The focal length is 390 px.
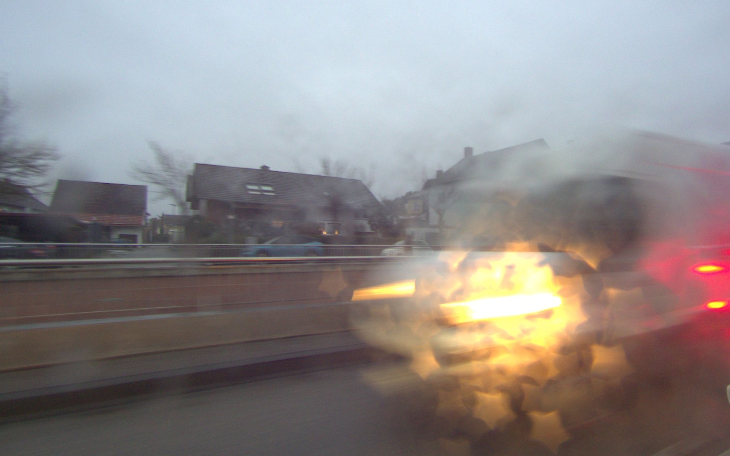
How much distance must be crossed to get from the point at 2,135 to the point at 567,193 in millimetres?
25392

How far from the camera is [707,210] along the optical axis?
4.10m

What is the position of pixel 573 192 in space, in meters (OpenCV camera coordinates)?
(2.38, -0.38, 4.48)

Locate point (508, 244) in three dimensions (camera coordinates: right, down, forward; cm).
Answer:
(139, 15, 379)

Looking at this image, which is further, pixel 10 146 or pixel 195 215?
pixel 195 215

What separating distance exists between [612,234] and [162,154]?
13.7 m

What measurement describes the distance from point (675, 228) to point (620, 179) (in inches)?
32.1

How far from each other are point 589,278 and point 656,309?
0.91 m

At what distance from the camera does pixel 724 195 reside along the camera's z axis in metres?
4.38

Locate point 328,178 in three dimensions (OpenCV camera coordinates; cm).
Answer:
(-154, -197, 1632)

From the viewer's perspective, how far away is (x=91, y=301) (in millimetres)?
11137

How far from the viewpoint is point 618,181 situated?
3768 mm

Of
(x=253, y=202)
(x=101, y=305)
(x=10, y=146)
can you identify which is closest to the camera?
(x=101, y=305)

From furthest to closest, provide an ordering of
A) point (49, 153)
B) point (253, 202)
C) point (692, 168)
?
point (253, 202) → point (49, 153) → point (692, 168)

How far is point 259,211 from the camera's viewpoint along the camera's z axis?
3593 cm

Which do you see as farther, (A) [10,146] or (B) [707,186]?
(A) [10,146]

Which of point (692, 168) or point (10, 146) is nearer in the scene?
point (692, 168)

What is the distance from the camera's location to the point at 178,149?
47.0ft

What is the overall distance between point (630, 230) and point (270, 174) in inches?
1478

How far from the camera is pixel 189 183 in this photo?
1430cm

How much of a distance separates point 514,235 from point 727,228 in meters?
2.45

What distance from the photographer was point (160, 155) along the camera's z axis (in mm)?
13057

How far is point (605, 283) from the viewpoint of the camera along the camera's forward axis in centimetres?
319
